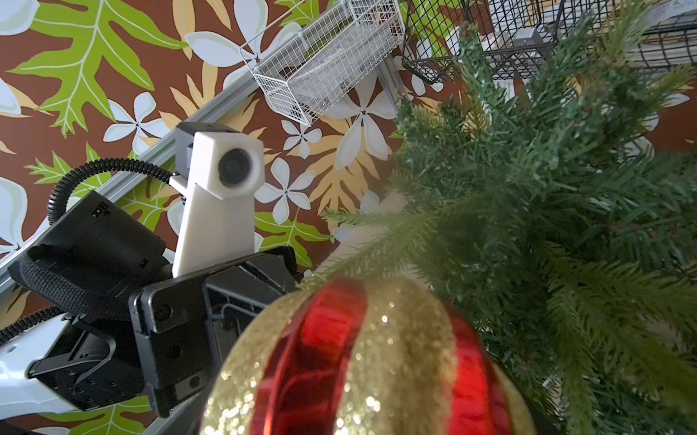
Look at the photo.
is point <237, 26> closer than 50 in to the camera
Yes.
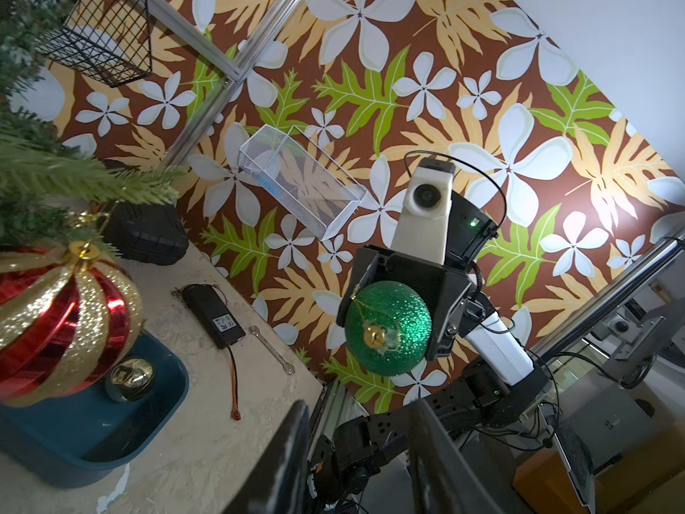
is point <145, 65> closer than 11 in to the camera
No.
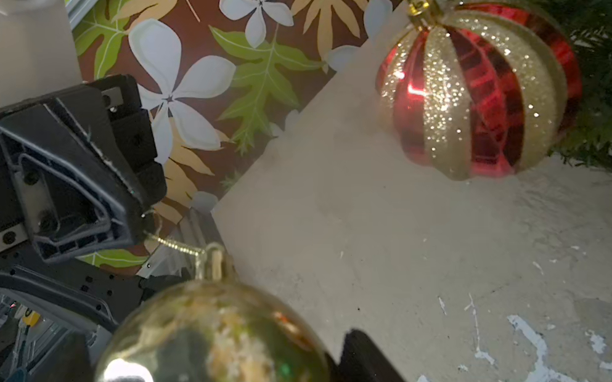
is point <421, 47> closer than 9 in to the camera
Yes.
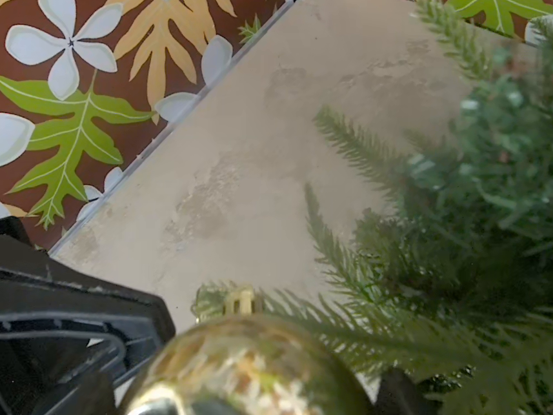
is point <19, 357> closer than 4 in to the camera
No.
